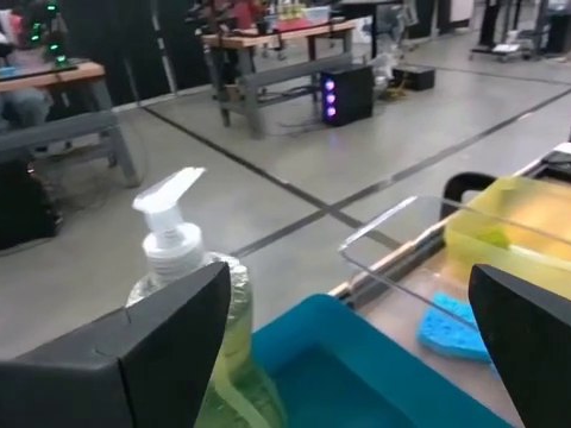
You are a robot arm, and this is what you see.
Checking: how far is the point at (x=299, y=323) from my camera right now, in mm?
around 386 millimeters
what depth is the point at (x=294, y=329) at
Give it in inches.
around 15.2 inches
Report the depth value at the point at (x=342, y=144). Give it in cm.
around 329.2 centimeters
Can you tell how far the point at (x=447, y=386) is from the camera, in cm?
around 28.8 centimeters
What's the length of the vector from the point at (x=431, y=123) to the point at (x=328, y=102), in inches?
around 38.2 inches
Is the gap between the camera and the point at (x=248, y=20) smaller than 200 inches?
yep
